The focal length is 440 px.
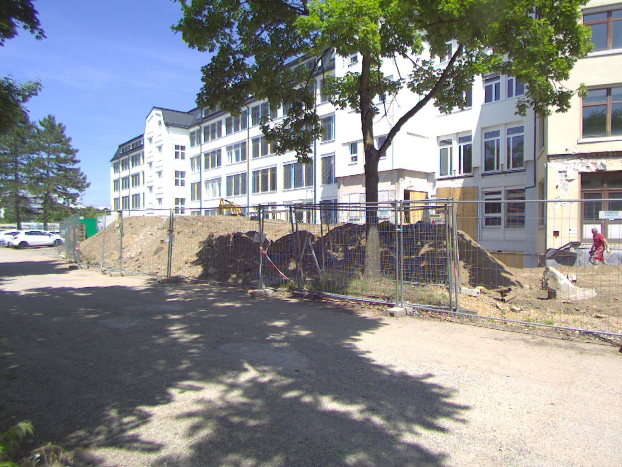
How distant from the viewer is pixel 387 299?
8290mm

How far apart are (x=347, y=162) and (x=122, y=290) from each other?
28.7 metres

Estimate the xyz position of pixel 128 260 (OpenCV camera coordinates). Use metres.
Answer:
(-6.66, 0.95, 16.21)

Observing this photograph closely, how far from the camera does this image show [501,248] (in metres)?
30.5

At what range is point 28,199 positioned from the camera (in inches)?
2259

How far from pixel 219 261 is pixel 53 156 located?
55.4 meters

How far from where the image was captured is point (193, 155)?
67.9 metres

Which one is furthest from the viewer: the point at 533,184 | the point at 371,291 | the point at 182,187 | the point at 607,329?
the point at 182,187

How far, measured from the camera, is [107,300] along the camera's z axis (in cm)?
865

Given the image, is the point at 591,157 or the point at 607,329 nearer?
the point at 607,329

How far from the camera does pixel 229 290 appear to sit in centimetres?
1034

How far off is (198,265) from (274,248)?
2367mm

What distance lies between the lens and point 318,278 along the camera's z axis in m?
10.7

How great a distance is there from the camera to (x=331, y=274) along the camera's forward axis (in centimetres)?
1091

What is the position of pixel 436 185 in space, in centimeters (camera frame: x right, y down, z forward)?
(988, -365, 3454)

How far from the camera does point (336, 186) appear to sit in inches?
1511

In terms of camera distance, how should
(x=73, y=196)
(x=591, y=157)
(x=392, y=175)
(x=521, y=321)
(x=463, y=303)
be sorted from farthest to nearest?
1. (x=73, y=196)
2. (x=392, y=175)
3. (x=591, y=157)
4. (x=463, y=303)
5. (x=521, y=321)

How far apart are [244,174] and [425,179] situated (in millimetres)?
27355

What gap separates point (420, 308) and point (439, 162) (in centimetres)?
3081

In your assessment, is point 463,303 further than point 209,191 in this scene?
No

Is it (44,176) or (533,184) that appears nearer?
(533,184)

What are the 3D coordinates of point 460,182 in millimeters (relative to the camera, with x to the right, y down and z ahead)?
(11256, -3697, 32964)

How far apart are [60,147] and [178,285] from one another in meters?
57.9
